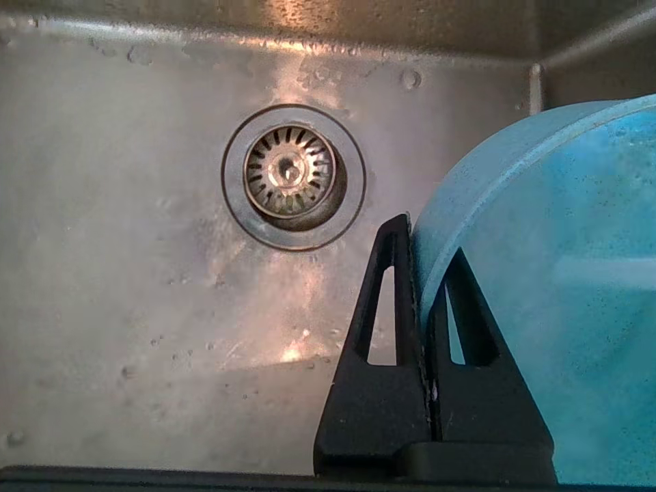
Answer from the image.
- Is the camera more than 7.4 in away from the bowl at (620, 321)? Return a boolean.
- False
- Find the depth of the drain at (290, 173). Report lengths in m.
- Around 0.356 m
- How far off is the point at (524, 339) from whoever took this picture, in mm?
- Around 155 mm
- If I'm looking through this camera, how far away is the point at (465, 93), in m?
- Around 0.390 m
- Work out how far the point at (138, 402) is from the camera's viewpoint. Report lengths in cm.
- Around 34.1 cm
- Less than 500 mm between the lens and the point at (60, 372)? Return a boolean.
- True
